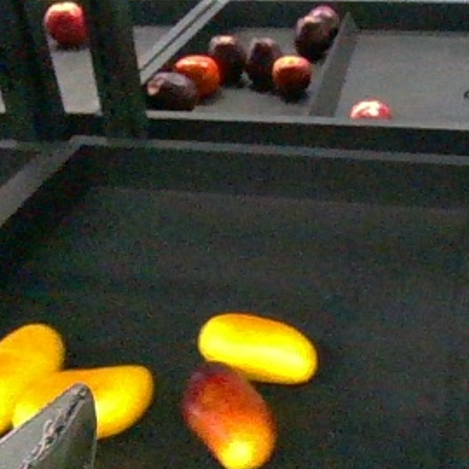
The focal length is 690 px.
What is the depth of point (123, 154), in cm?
96.8
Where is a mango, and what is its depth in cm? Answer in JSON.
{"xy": [269, 350], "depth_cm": 65.4}
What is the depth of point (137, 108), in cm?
100.1
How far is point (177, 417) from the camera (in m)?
0.632
